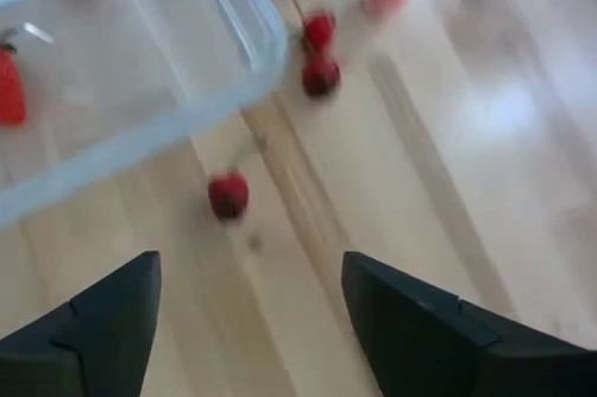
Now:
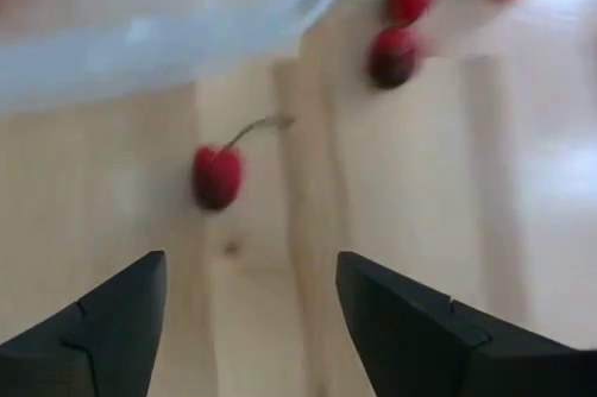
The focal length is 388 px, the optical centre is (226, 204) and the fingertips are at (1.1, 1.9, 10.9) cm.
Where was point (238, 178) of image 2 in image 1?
[247, 195]
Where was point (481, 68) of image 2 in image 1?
[381, 70]
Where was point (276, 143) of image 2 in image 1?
[263, 163]
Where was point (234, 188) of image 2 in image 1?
[245, 204]
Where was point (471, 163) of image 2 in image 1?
[398, 138]
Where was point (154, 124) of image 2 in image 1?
[168, 172]
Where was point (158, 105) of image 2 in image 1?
[167, 158]
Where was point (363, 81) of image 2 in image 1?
[304, 99]
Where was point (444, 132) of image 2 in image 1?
[372, 121]
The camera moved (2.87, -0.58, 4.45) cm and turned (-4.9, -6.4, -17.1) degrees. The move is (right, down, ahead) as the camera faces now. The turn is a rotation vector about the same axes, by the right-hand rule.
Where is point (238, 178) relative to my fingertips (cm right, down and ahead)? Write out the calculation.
In image 1: (247, 195)
Lens distortion: small
With the camera's turn undone = (247, 195) rotated by (4.9, 6.4, 17.1) degrees = (297, 175)
Shift in x = 297 − 238 = 59 px
Pixels from centre = 297 − 226 = 71 px
Depth = (focal length × move right − pixels from centre × move ahead) ÷ shift = (388 × 2.87 − 71 × 4.45) ÷ 59 = (1113.56 − 315.95) ÷ 59 = 797.61 ÷ 59 = 13.5 cm
Right of the camera = (x − centre x) × depth ÷ focal length = (238 − 226) × 13.5 ÷ 388 = 0.4 cm
Down from the camera = (y − centre y) × depth ÷ focal length = (178 − 204) × 13.5 ÷ 388 = -0.9 cm
Offset = (right, down, depth) − fingertips = (0.4, -0.9, 13.5) − (1.1, 1.9, 10.9) = (-0.7, -2.8, 2.6) cm
Would closing now pinch that exact spot? no
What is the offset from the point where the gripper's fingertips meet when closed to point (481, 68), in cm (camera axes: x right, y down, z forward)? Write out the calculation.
In image 1: (381, 70)
Lens distortion: small
With the camera's turn undone = (381, 70) rotated by (4.9, 6.4, 17.1) degrees = (480, 87)
Shift in y = 87 − 68 = 19 px
Pixels from centre = 87 − 204 = -117 px
Depth = (focal length × move down − pixels from centre × move ahead) ÷ shift = (388 × (-0.58) − (-117) × 4.45) ÷ 19 = (-225.04 − (-520.65)) ÷ 19 = 295.61 ÷ 19 = 15.6 cm
Right of the camera ≈ 10.4 cm
Down from the camera ≈ -5.6 cm
Offset = (right, down, depth) − fingertips = (10.4, -5.6, 15.6) − (1.1, 1.9, 10.9) = (9.3, -7.5, 4.7) cm
Would closing now pinch that exact spot? no
